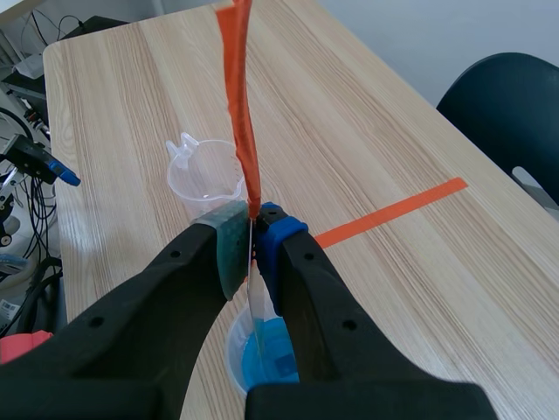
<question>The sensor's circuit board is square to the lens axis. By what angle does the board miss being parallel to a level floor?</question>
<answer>About 33 deg.</answer>
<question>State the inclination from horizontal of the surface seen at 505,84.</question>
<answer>About 57 deg.</answer>
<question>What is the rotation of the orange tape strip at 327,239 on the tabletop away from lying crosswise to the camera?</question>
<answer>About 23 deg.</answer>
